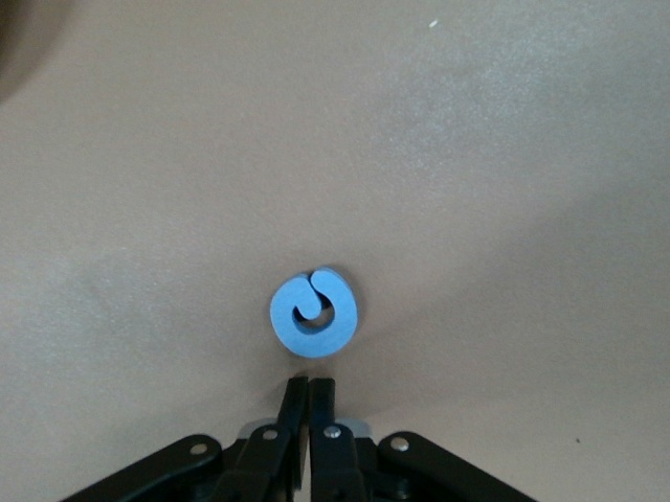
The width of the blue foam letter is 1.2 inches.
